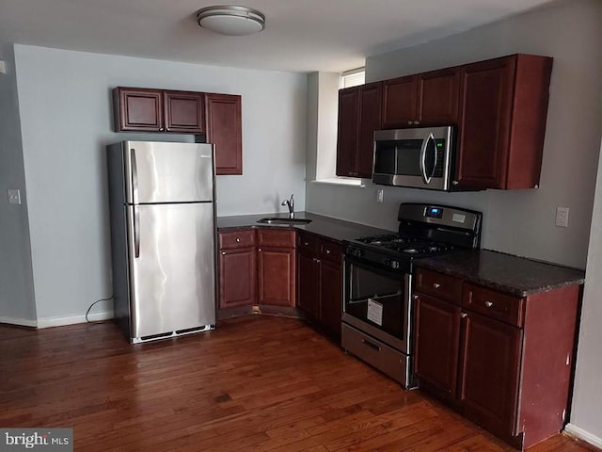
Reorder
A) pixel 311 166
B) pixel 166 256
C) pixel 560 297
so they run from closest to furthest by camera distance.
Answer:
pixel 560 297, pixel 166 256, pixel 311 166

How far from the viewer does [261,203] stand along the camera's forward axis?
4.91 metres

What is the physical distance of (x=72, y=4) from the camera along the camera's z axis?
2676 millimetres

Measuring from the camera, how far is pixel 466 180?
9.31 feet

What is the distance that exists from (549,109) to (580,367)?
1.45m

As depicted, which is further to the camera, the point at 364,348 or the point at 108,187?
the point at 108,187

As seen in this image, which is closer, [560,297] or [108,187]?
[560,297]

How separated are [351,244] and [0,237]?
10.2 ft

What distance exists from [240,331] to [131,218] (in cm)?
132

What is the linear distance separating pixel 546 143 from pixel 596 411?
1488 millimetres

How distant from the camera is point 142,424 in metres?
2.62

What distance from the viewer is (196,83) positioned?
4391 millimetres

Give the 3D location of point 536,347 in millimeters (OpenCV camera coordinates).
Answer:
(1192, 611, 2342)

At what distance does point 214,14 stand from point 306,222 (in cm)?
222

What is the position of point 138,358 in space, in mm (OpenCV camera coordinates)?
(-1218, 992, 3477)

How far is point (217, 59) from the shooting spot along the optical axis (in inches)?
165

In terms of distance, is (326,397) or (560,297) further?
(326,397)

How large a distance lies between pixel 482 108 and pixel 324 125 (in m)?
2.31

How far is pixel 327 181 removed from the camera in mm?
4859

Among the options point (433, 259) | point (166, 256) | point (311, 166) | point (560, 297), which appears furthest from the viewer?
point (311, 166)

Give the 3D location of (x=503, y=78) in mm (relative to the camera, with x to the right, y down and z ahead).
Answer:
(1128, -819, 2576)

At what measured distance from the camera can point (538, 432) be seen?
2473 mm

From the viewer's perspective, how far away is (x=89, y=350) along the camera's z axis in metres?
3.59
